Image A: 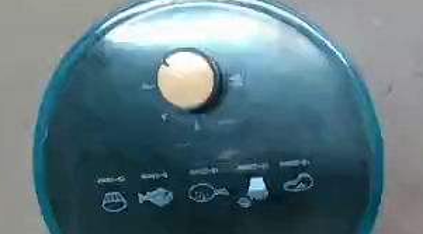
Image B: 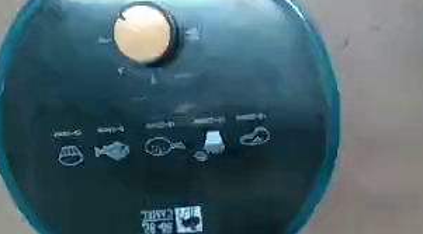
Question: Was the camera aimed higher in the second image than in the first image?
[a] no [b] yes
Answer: a

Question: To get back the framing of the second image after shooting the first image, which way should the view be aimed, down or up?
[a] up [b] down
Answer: b

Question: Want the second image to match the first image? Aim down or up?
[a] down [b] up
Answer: b

